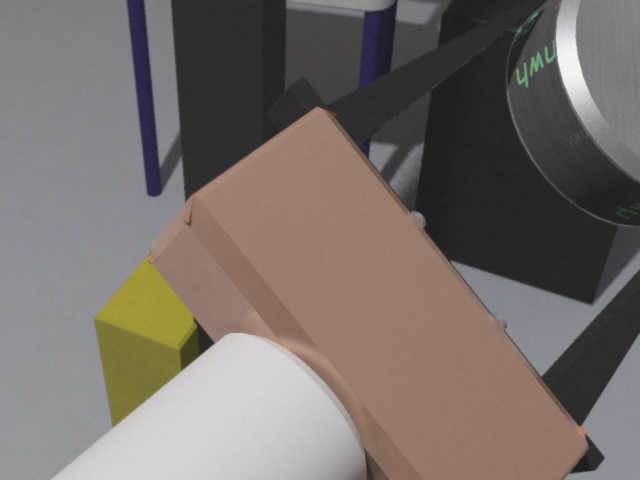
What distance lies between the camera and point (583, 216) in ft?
4.92

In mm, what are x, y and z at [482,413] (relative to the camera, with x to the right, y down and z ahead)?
(40, 42, 232)

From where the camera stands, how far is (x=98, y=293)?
1.58 metres

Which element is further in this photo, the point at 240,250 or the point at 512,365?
the point at 512,365

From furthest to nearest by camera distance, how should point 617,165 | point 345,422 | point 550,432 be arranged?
point 617,165, point 550,432, point 345,422

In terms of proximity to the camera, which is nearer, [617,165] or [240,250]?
[240,250]

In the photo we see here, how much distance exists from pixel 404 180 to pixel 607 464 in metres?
0.69

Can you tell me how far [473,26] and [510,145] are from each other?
203 millimetres

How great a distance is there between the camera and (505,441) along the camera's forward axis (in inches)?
9.16

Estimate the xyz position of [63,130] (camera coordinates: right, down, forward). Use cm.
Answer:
(-51.4, -22.0, 191.5)

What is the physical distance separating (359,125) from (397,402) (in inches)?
3.12

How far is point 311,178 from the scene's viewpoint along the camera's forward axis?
0.23 m

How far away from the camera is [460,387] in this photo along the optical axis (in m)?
0.23

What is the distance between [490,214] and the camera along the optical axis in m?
1.57

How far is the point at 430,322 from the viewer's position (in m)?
0.23

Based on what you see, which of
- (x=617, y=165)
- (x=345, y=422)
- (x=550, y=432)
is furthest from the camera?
(x=617, y=165)

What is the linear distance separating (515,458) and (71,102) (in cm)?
187.6

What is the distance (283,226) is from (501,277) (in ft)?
4.80

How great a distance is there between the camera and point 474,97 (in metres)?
1.45

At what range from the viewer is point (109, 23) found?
2.23 metres

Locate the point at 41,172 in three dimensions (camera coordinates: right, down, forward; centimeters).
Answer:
(-52.9, -12.8, 181.3)

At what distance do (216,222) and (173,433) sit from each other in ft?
0.16

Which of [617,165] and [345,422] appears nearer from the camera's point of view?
[345,422]
